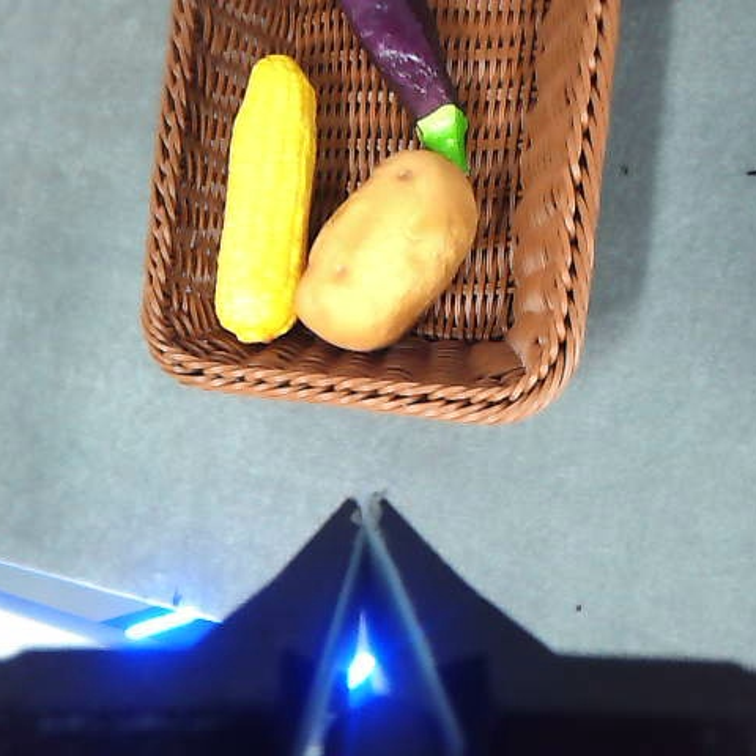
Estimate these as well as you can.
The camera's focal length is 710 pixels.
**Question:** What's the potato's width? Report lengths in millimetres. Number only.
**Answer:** 56

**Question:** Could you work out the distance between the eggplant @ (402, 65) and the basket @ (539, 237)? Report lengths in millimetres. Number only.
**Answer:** 97

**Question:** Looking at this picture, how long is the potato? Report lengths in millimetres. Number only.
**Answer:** 91

